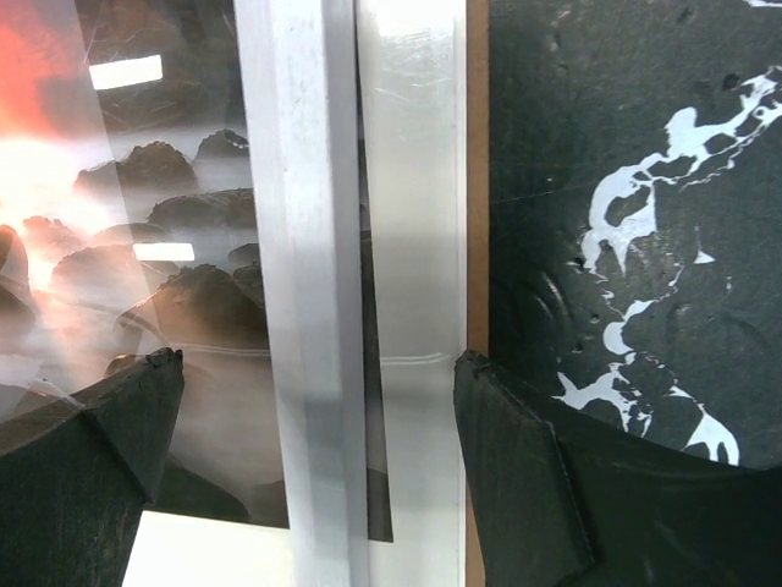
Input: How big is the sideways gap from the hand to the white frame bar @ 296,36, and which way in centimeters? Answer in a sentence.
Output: Measured left/right from the fingertips, the white frame bar @ 296,36 sits 0.2 cm to the left.
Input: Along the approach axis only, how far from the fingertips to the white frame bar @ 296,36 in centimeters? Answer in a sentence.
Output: Along the tool axis, the white frame bar @ 296,36 sits beyond the tool tip by 4.1 cm.
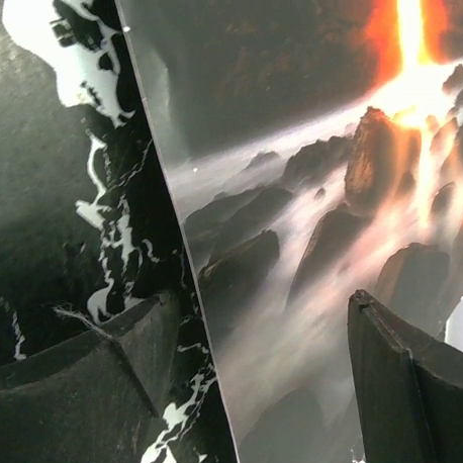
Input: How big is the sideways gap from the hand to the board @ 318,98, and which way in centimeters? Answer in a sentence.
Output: Measured left/right from the fingertips, the board @ 318,98 sits 2.3 cm to the right.
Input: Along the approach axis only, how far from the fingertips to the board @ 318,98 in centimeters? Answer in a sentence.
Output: Along the tool axis, the board @ 318,98 sits beyond the tool tip by 7.3 cm.
